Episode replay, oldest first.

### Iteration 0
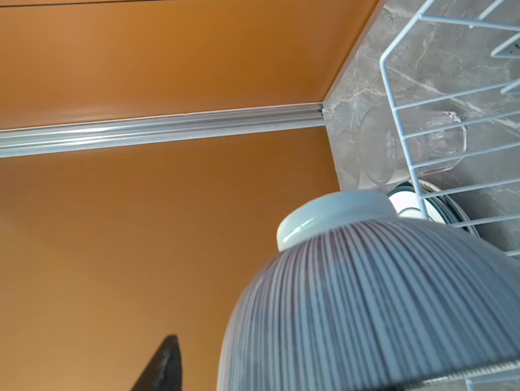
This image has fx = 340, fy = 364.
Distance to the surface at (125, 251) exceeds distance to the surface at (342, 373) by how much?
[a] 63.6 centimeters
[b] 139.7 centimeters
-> [a] 63.6 centimeters
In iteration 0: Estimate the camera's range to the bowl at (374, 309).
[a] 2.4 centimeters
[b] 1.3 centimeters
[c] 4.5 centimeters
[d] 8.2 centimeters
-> [d] 8.2 centimeters

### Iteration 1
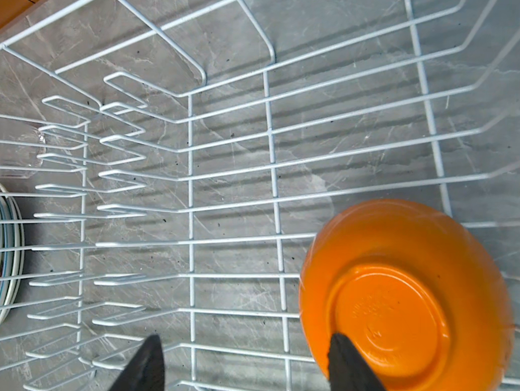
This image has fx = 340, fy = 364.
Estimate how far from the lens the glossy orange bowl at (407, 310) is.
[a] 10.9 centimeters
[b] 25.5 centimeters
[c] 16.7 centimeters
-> [c] 16.7 centimeters
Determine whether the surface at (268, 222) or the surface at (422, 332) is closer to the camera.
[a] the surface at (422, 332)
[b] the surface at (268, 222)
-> [a] the surface at (422, 332)
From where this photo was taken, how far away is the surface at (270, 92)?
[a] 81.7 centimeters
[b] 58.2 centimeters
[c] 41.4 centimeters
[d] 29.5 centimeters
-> [d] 29.5 centimeters
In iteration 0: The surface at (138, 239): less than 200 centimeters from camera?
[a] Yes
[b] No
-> [a] Yes

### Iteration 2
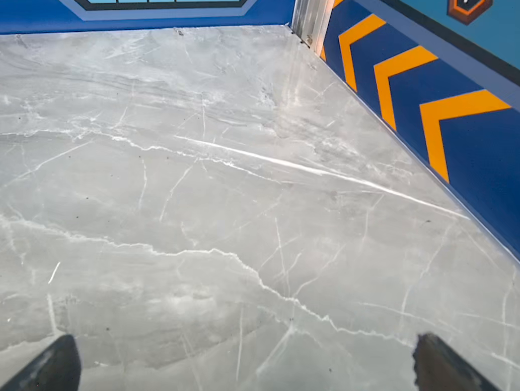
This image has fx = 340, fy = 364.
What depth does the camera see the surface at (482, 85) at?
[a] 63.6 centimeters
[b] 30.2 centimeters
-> [b] 30.2 centimeters
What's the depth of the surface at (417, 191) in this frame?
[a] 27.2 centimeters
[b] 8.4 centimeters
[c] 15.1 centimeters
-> [a] 27.2 centimeters
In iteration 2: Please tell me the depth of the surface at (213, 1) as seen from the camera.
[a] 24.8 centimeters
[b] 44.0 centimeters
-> [b] 44.0 centimeters
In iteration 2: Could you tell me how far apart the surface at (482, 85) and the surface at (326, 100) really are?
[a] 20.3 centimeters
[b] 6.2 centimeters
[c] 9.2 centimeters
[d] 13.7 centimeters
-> [d] 13.7 centimeters
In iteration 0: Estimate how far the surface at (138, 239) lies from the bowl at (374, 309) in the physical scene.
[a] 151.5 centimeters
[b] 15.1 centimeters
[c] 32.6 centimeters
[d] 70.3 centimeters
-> [d] 70.3 centimeters
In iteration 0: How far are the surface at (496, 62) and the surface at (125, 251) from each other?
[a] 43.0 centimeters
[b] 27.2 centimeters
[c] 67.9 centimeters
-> [c] 67.9 centimeters
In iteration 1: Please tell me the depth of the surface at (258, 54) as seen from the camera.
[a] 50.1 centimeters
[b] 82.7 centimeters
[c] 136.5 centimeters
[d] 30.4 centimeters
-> [d] 30.4 centimeters
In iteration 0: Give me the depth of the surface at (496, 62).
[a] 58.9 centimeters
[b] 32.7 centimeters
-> [b] 32.7 centimeters
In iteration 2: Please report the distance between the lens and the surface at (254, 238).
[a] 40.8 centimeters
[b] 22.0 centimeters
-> [b] 22.0 centimeters
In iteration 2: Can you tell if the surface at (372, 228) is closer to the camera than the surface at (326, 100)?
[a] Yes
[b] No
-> [a] Yes
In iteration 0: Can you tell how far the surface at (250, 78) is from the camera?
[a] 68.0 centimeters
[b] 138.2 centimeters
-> [a] 68.0 centimeters
